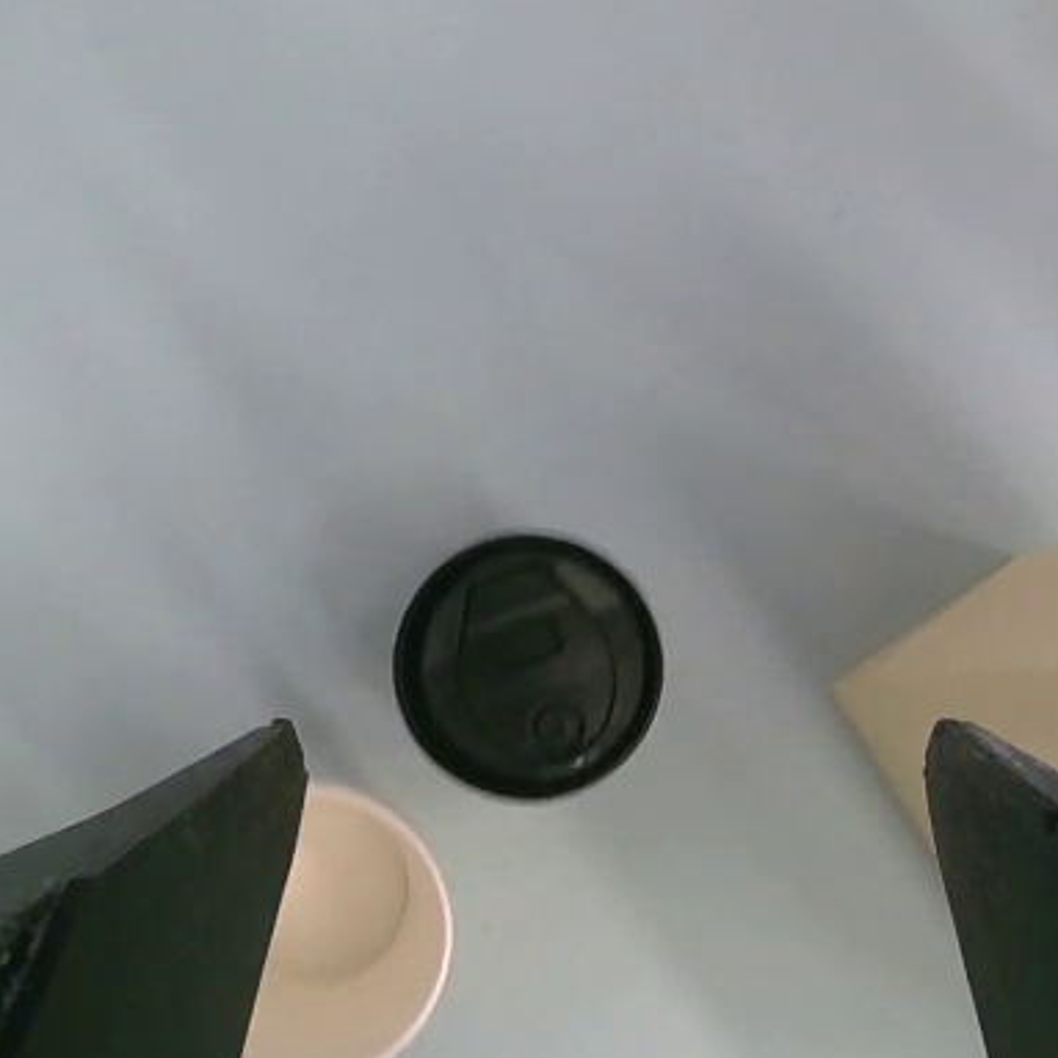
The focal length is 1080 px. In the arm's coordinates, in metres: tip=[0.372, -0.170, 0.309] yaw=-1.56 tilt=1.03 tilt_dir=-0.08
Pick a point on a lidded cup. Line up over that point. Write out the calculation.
Lidded cup: pixel (531, 664)
Spot straight below the gripper: (528, 745)
Offset right in the image ≈ 0.001 m
Offset up in the image ≈ 0.025 m
Image right, in the arm's axes = (cos(yaw), sin(yaw)) = (cos(-1.56), sin(-1.56)) = (0.011, -1.000)
Image up, in the arm's axes = (-sin(yaw), cos(yaw)) = (1.000, 0.011)
Move = offset right · image right + offset up · image up = 0.001 · (0.011, -1.000) + 0.025 · (1.000, 0.011) = (0.025, -0.001) m
Goal = tip + move = (0.372, -0.170) + (0.025, -0.001) = (0.397, -0.171) m
Length of the move = √(0.025² + (-0.001)²) = 0.025 m
Lined up before the move (within 0.02 m)? 0.025 ≥ 0.02, so no
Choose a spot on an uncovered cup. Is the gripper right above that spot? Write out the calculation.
Uncovered cup: pixel (343, 946)
Spot straight below the gripper: (528, 745)
Offset right in the image ≈ -0.061 m
Offset up in the image ≈ -0.069 m
Image right, in the arm's axes = (cos(yaw), sin(yaw)) = (cos(-1.56), sin(-1.56)) = (0.011, -1.000)
Image up, in the arm's axes = (-sin(yaw), cos(yaw)) = (1.000, 0.011)
Move = offset right · image right + offset up · image up = -0.061 · (0.011, -1.000) + (-0.069) · (1.000, 0.011) = (-0.070, 0.060) m
Goal = tip + move = (0.372, -0.170) + (-0.070, 0.060) = (0.302, -0.110) m
Length of the move = √((-0.070)² + 0.060²) = 0.092 m
Lined up (within 0.02 m)? 0.092 ≥ 0.02, so no
